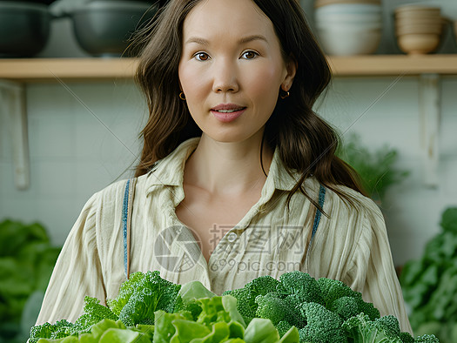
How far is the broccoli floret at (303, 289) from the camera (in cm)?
68.6
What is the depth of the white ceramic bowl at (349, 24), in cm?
167.5
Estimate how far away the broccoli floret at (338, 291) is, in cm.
70.4
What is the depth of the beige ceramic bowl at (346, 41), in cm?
168.8
